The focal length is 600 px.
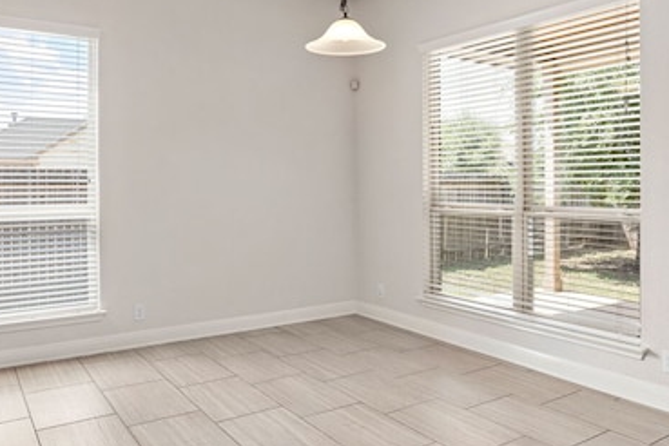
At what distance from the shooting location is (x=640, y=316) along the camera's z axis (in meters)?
3.50

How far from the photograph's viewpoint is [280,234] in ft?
17.6

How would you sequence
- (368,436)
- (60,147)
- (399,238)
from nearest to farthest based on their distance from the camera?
(368,436) < (60,147) < (399,238)

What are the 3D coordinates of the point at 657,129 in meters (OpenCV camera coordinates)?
(1.81, -0.53, 3.33)

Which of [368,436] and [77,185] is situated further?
[77,185]

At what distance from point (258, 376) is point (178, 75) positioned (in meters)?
2.44

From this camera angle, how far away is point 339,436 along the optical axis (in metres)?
3.09

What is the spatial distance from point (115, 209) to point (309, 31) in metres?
2.37

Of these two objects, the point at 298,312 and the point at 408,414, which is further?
the point at 298,312

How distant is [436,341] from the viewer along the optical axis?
4830 millimetres

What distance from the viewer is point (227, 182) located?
506cm

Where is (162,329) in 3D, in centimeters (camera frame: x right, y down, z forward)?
(-137, 83, 480)

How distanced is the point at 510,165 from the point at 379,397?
1.86 meters

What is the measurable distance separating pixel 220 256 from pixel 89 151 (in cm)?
134

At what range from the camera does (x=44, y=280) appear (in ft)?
14.1

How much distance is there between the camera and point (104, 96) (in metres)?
4.43

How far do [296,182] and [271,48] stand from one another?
1215 mm

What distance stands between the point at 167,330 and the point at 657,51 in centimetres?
393

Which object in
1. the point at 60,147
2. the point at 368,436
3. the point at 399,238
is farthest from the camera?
the point at 399,238

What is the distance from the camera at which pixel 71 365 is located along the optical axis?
425cm

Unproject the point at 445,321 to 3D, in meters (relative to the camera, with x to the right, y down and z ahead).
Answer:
(0.89, 0.78, 4.84)

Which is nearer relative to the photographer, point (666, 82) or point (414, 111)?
point (666, 82)

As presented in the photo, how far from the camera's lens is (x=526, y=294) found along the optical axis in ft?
13.8
